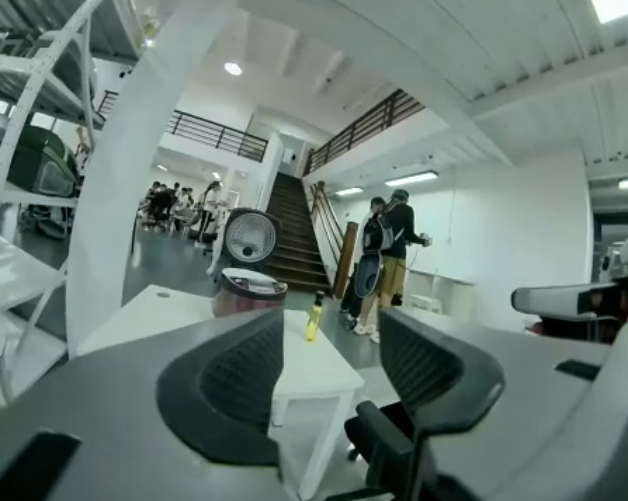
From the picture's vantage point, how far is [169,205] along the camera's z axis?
4606 millimetres

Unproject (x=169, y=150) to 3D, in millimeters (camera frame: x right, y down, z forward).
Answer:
(-4162, -2617, 4970)

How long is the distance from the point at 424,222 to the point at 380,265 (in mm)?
2020

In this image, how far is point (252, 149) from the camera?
5746 mm

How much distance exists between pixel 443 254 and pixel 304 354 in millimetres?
3109

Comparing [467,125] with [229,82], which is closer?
[467,125]

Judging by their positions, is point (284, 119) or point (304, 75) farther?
point (284, 119)

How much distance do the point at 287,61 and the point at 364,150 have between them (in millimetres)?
3785

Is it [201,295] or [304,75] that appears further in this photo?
[304,75]

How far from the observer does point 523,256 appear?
6.322 feet

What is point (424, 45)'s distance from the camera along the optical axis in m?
1.051

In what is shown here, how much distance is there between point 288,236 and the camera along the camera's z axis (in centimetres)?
415.3

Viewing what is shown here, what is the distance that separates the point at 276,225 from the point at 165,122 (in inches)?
32.89

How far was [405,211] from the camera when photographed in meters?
2.026

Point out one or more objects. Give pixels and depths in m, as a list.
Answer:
- cooker (250, 285): 0.701 m

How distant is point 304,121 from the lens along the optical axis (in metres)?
5.969

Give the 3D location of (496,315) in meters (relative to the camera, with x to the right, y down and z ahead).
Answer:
(2.253, 0.927, 2.153)

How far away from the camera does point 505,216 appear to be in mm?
2175
